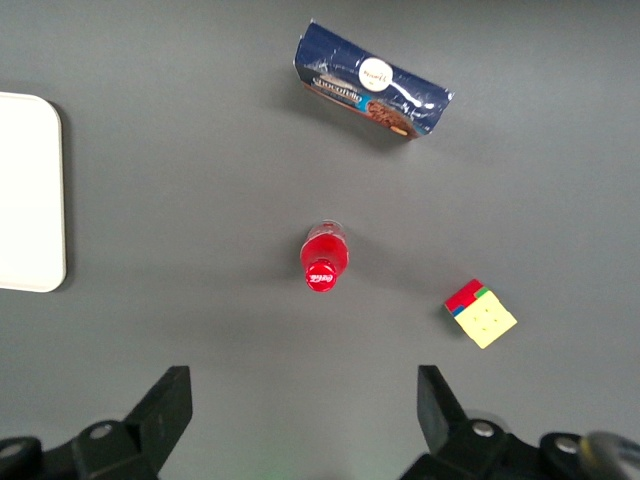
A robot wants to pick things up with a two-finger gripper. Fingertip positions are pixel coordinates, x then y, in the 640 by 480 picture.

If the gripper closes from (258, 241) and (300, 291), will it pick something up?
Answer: No

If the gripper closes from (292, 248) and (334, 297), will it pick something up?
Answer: Yes

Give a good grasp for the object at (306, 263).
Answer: [[295, 257], [350, 264]]

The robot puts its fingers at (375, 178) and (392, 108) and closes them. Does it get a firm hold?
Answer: No

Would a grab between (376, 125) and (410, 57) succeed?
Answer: Yes

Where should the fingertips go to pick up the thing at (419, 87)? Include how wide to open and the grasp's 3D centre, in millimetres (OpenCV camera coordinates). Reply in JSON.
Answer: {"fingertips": [[349, 111], [385, 45]], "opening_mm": 73, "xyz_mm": [43, -164, 391]}

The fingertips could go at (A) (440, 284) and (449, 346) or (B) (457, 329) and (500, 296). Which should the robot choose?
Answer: B

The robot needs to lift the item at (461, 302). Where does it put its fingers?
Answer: [[453, 329], [500, 293]]

